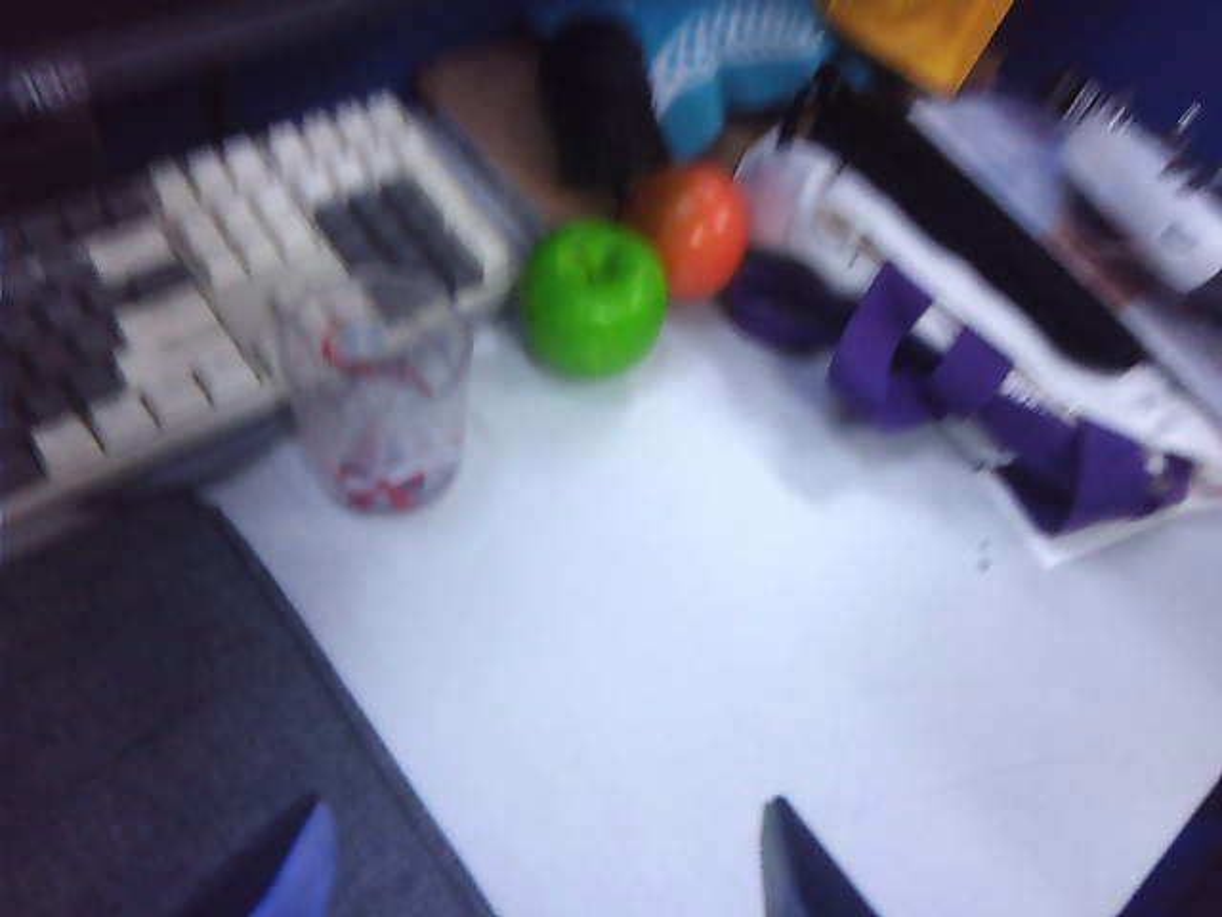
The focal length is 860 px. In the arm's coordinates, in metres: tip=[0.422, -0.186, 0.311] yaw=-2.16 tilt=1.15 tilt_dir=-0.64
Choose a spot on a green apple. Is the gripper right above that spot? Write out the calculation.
Green apple: pixel (596, 277)
Where the gripper would land: below the picture
Offset right in the picture ≈ 0.014 m
Offset up in the picture ≈ 0.312 m
Picture right, in the arm's axes = (cos(yaw), sin(yaw)) = (cos(-2.16), sin(-2.16)) = (-0.556, -0.831)
Picture up, in the arm's axes = (-sin(yaw), cos(yaw)) = (0.831, -0.556)
Move = offset right · picture right + offset up · picture up = 0.014 · (-0.556, -0.831) + 0.312 · (0.831, -0.556) = (0.251, -0.185) m
New position = tip + move = (0.422, -0.186) + (0.251, -0.185) = (0.673, -0.371) m
Length of the move = √(0.251² + (-0.185)²) = 0.312 m
Lined up (within 0.02 m)? 0.312 ≥ 0.02, so no
